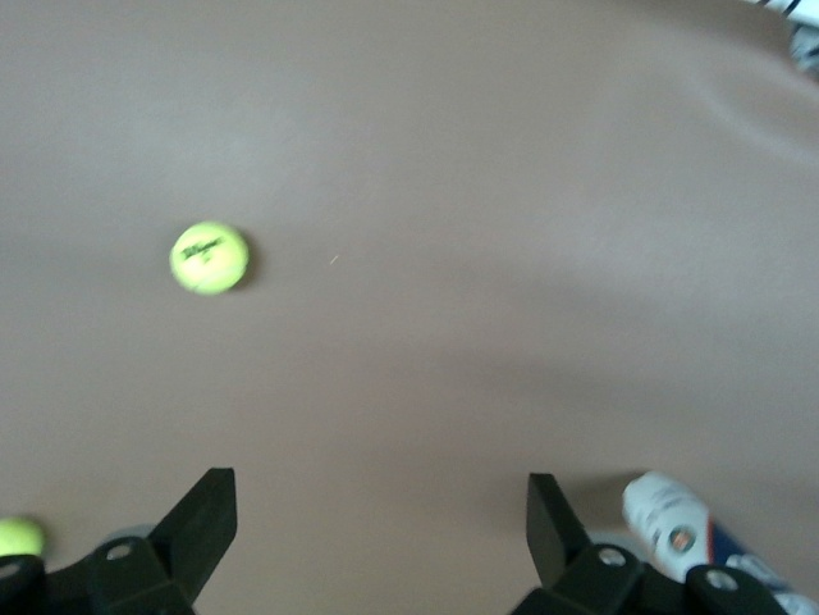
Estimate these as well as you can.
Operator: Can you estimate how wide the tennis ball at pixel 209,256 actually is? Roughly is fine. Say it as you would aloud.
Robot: seven centimetres
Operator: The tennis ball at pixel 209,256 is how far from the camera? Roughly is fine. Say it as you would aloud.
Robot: forty-seven centimetres
